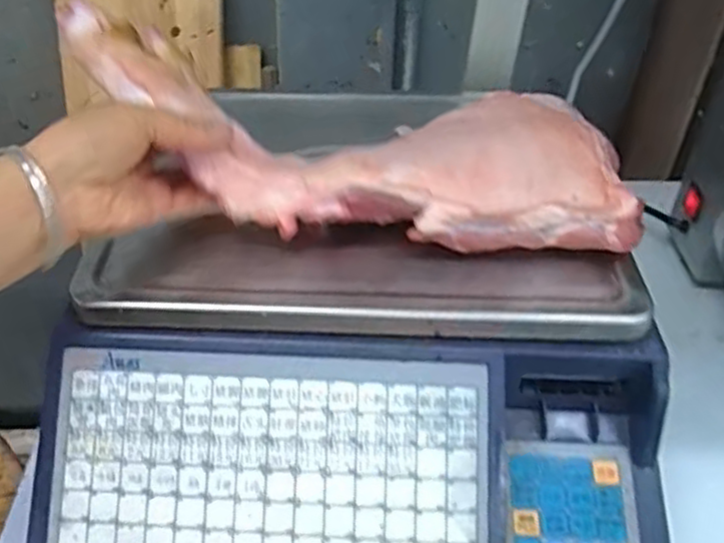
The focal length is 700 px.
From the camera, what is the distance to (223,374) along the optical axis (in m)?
0.419

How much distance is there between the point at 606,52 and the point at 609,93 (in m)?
0.060

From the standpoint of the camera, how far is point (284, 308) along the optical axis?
0.416m

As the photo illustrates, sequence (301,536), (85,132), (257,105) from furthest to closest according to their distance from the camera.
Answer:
(257,105)
(301,536)
(85,132)

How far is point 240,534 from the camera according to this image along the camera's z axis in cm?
40.5

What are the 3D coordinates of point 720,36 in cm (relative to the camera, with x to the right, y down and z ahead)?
(37.8, -25.0, 77.2)

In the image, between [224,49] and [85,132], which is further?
[224,49]

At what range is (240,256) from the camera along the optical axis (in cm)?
45.7

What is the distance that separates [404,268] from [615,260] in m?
0.130

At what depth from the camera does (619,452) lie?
44.8 centimetres

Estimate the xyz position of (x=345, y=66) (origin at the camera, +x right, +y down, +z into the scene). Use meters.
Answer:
(-0.021, -0.264, 0.894)

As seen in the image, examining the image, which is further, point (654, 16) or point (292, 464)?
point (654, 16)

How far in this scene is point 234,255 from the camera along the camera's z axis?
45.8 centimetres

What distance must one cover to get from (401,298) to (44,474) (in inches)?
9.54

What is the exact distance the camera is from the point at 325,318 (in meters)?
0.420

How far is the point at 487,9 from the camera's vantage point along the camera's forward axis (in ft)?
2.037

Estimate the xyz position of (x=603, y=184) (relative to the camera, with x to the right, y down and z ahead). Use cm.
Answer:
(14.3, -5.2, 43.2)

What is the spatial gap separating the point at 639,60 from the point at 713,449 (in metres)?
0.545

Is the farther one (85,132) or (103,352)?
(103,352)

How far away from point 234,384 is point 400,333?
4.08 inches

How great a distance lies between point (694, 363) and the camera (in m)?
0.650

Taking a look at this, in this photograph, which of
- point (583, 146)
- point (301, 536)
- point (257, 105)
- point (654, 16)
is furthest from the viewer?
point (654, 16)

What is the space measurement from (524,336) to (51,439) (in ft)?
0.960
